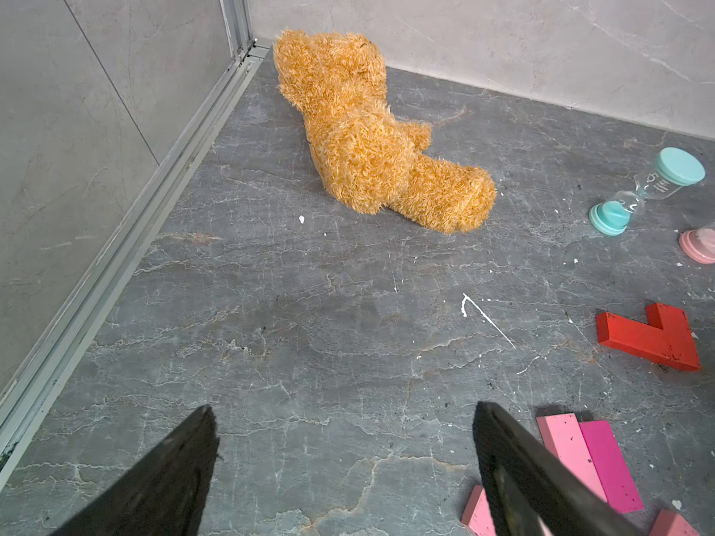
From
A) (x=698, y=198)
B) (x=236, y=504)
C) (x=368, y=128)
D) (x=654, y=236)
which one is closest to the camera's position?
(x=368, y=128)

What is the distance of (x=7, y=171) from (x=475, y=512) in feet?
1.51

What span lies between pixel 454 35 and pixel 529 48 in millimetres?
116

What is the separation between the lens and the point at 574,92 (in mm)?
499

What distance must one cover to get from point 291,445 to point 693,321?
44.7 cm

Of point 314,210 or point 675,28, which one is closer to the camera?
point 314,210

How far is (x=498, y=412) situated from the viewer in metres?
0.09

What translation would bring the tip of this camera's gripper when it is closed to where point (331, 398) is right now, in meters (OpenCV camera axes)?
(-0.020, 0.061, 0.173)

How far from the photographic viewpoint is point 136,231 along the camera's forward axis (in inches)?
14.05

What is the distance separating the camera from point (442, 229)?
0.33m

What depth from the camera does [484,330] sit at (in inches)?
12.31

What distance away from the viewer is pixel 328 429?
259 mm

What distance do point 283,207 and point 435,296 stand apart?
0.20 m

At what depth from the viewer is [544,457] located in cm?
7.0

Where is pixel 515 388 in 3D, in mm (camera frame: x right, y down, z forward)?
(150, 107, 292)

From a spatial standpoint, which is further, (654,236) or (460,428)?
(654,236)

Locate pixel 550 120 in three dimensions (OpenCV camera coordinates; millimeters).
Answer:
(301, -216, 469)

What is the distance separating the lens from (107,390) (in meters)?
0.25

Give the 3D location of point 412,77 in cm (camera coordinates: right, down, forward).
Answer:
(8.8, -29.0, 47.8)

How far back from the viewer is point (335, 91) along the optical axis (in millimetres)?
302

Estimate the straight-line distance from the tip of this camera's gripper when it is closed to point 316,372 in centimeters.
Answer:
18.8

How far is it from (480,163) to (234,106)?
355 mm

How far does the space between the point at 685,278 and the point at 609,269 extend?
0.312 feet

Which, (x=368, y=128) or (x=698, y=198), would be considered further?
(x=698, y=198)

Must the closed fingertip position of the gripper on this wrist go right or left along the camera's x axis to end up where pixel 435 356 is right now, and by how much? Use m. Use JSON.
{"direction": "right", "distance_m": 0.079}

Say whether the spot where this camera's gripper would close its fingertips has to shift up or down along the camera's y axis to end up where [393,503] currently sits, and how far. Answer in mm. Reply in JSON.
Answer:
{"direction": "down", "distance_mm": 126}

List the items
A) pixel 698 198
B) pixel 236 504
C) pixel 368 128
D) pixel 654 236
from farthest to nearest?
pixel 698 198 > pixel 654 236 > pixel 236 504 > pixel 368 128
